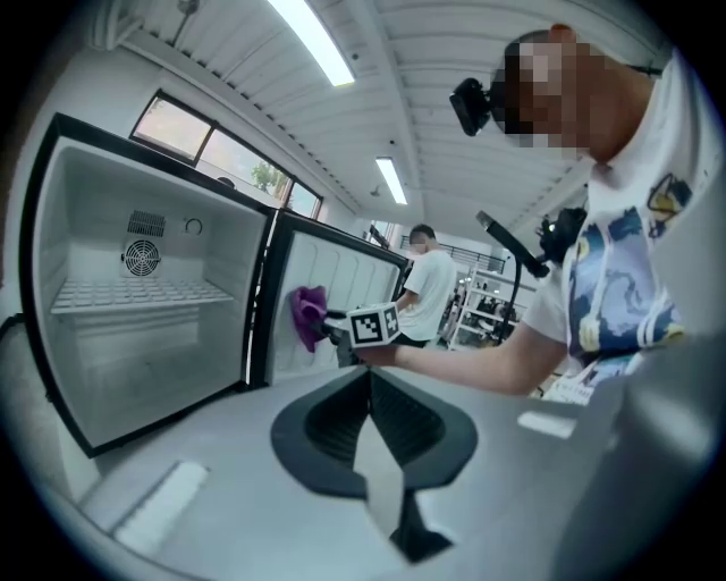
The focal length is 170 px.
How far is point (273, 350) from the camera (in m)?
0.34
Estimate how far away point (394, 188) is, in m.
2.29
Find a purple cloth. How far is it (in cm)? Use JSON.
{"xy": [309, 303], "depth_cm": 33.3}
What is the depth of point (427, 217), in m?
3.69
